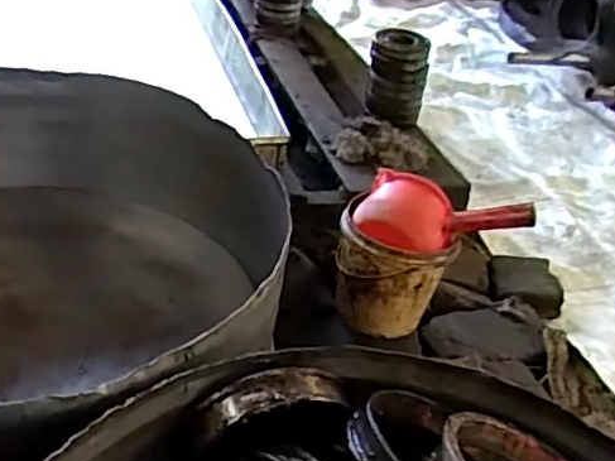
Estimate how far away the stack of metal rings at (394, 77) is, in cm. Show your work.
Endpoints: (405, 28), (389, 123)
Physical span ≈ 19.3 cm
Span in pixels = √((405 - 389)² + (123 - 28)²) = 96 px
Focal length ≈ 730 px
Distance from the camera = focal length · physical span / span in pixels = 730 · 19.3 / 96 = 146.8 cm
